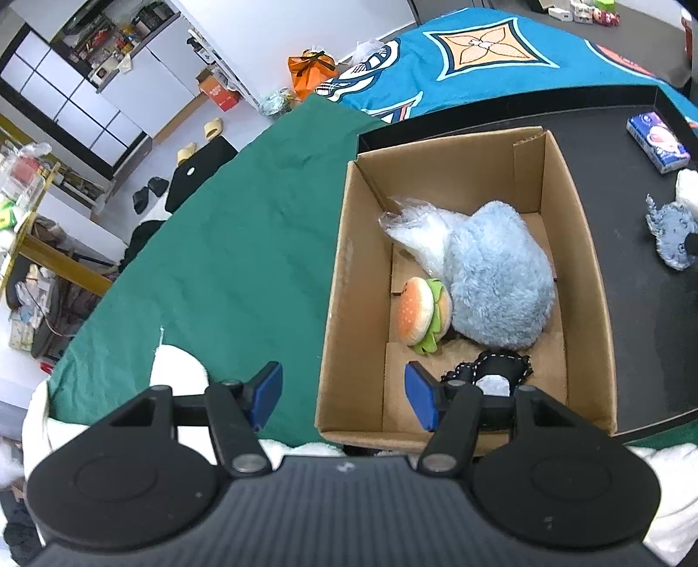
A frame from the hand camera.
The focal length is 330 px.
Input: Who is nearer to the camera, the spot at pixel (415, 347) or the spot at pixel (599, 303)?
A: the spot at pixel (415, 347)
B: the spot at pixel (599, 303)
Output: B
Input: Who is nearer to the camera, the spot at pixel (192, 305) or the spot at pixel (497, 224)?
A: the spot at pixel (192, 305)
B: the spot at pixel (497, 224)
Output: B
Input: Who is nearer to the camera, the spot at pixel (255, 185) or the spot at pixel (83, 157)?
A: the spot at pixel (83, 157)
B: the spot at pixel (255, 185)
Output: B
Input: What depth would a depth sensor at the camera report for the spot at pixel (462, 56)?
A: 360mm
B: 214mm
Output: A
Input: How far is the spot at pixel (415, 347) away from the spot at pixel (497, 224)?
A: 42mm
B: 28mm
C: 98mm
D: 64mm
Output: C
